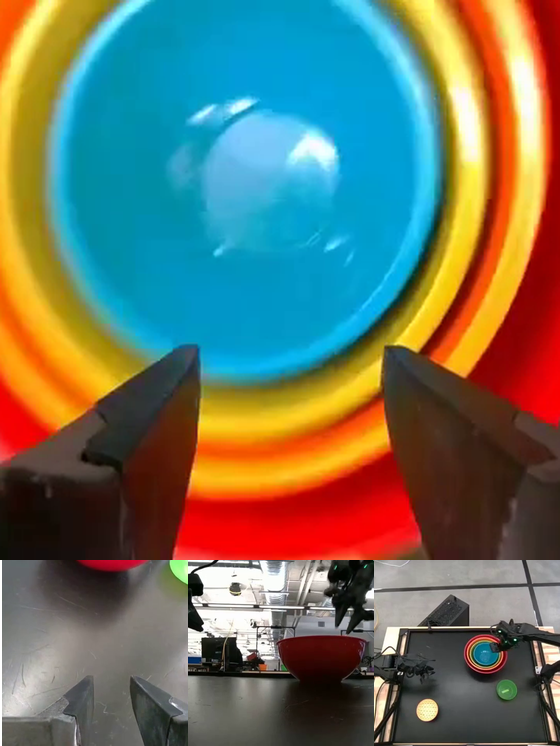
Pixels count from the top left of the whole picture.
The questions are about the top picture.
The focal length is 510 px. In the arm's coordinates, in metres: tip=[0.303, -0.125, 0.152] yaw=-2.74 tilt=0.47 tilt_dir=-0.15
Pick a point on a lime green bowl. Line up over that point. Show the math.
Lime green bowl: pixel (9, 234)
Where the gripper would land: (362, 304)
Gap right in the picture ≈ -0.147 m
Gap up in the picture ≈ 0.025 m
Picture right, in the arm's axes = (cos(yaw), sin(yaw)) = (cos(-2.74), sin(-2.74)) = (-0.920, -0.391)
Picture up, in the arm's axes = (-sin(yaw), cos(yaw)) = (0.391, -0.920)
Move = gap right × picture right + gap up × picture up = -0.147 × (-0.920, -0.391) + 0.025 × (0.391, -0.920) = (0.145, 0.034) m
New position = tip + move = (0.303, -0.125) + (0.145, 0.034) = (0.448, -0.091) m
Distance to move = √(0.145² + 0.034²) = 0.149 m
Lined up to begin with (within 0.02 m)? 0.149 ≥ 0.02, so no
